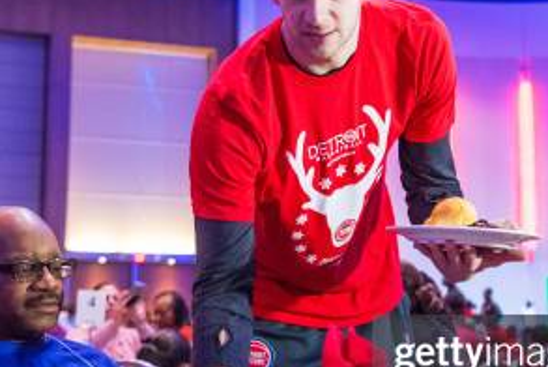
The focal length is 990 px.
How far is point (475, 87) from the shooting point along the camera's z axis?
1326 cm

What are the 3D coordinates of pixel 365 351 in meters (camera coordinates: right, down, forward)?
(0.12, 0.23, 1.33)

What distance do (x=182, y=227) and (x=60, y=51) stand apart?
8.91 ft

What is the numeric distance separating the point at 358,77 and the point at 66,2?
11.1 metres

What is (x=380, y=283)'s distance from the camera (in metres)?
2.22

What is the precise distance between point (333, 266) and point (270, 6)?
34.5ft

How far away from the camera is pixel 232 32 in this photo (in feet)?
43.9

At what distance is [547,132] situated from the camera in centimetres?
1321

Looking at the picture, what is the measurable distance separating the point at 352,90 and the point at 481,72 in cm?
1150

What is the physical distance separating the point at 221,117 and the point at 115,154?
10807mm

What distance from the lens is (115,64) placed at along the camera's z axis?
13.0 meters

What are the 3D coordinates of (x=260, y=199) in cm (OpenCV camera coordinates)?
(-3, 3, 212)

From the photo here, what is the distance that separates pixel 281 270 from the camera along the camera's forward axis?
2.11m

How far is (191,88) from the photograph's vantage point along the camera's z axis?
13268 mm

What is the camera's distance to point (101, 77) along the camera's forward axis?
1288cm

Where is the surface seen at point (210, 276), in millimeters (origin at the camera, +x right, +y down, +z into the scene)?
(-129, 188, 1989)

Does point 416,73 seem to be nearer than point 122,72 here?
Yes

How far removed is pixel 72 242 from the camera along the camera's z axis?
1232 centimetres

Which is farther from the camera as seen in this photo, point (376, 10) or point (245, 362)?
point (376, 10)

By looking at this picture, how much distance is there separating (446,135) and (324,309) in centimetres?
54

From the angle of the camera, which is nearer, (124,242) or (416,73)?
(416,73)

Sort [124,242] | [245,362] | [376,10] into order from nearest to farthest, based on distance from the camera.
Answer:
[245,362]
[376,10]
[124,242]

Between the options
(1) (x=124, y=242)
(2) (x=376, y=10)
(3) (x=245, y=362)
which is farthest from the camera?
(1) (x=124, y=242)
